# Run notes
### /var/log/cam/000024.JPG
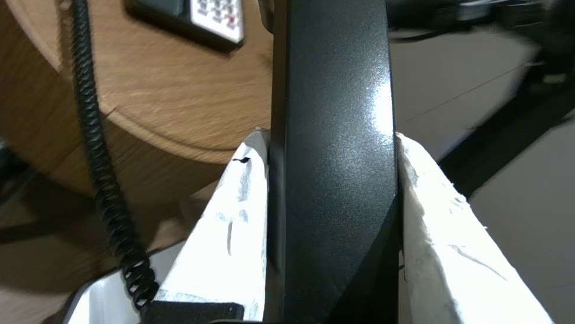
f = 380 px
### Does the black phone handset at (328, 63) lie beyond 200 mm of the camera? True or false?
False

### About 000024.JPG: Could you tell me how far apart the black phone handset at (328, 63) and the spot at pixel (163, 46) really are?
385 mm

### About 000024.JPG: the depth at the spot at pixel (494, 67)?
846 mm

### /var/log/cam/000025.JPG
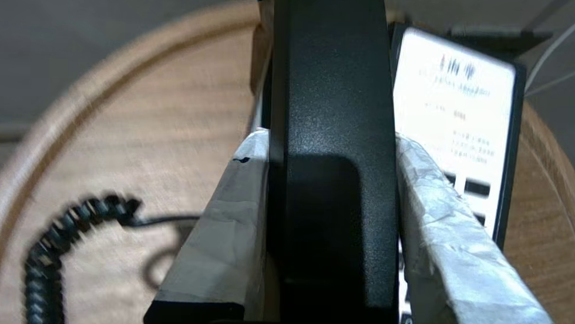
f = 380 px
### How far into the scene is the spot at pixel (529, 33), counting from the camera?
520 mm

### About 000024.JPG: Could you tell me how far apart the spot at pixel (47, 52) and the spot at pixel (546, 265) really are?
1029 mm

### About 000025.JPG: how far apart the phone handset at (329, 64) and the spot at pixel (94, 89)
171 mm

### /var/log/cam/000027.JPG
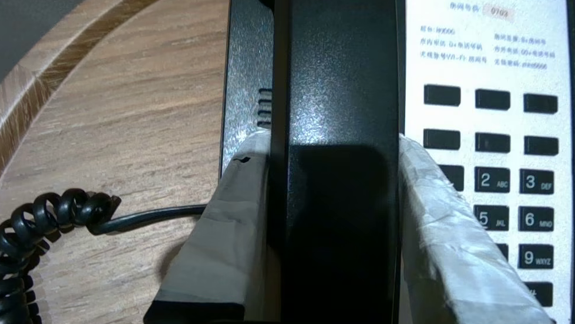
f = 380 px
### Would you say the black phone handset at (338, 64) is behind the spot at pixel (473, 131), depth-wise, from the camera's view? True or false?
False

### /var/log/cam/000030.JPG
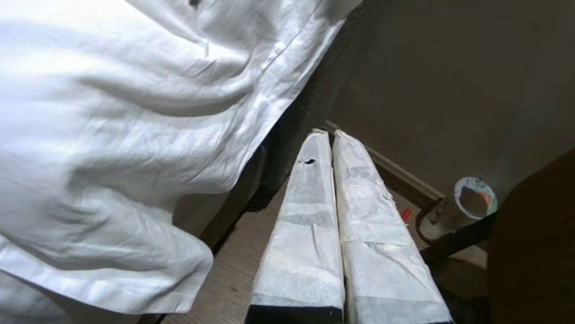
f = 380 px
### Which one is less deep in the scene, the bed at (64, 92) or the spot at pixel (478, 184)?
The bed at (64, 92)

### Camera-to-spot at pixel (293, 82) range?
338 mm

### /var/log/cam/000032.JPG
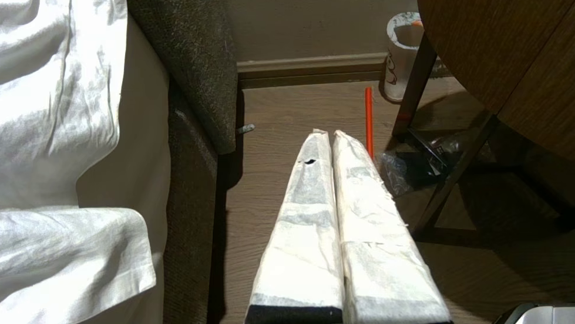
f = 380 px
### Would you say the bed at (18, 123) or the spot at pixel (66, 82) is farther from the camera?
The spot at pixel (66, 82)

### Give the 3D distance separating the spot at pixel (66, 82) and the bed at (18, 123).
50 mm

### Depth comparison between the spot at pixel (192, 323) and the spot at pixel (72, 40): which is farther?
The spot at pixel (192, 323)

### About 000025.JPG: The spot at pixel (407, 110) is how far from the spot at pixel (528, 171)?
142 mm

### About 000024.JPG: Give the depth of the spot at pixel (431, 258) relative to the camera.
74 mm

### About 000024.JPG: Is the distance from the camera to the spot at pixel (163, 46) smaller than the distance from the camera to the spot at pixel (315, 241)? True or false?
False

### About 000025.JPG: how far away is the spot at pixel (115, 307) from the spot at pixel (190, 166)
88 mm

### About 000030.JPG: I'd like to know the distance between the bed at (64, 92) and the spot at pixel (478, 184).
794 mm

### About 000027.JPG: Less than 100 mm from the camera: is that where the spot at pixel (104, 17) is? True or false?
False

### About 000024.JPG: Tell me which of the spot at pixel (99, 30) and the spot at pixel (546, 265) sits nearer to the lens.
The spot at pixel (99, 30)

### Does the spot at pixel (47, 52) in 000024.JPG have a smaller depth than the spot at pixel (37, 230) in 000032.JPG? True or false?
False

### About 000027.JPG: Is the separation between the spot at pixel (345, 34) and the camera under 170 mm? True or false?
True

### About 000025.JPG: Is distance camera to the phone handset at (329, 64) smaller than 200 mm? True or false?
True

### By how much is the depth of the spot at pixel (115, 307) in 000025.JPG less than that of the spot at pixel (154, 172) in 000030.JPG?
33 mm

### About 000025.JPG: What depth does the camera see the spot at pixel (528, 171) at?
287 mm

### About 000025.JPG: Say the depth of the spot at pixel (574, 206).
282 mm

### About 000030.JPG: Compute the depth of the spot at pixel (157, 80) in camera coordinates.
236 mm

